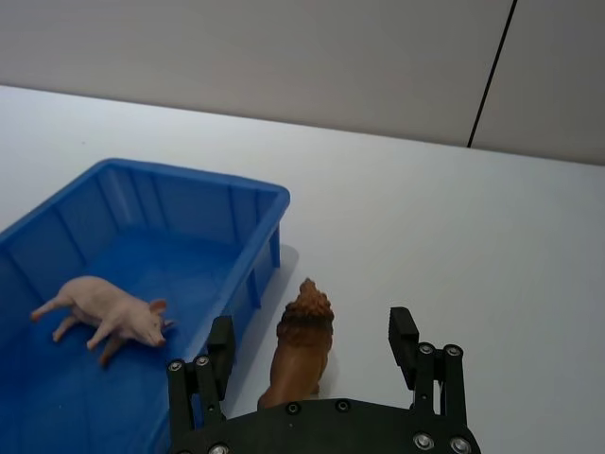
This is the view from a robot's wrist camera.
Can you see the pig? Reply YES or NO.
YES
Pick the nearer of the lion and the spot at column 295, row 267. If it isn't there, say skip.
The lion is the nearer one.
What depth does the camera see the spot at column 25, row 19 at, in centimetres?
It's 56 centimeters away.
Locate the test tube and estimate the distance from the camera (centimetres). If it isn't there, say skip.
skip
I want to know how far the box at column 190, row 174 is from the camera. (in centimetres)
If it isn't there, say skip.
About 31 centimeters.
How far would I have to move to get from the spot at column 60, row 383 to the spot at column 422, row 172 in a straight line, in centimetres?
It's about 41 centimeters.
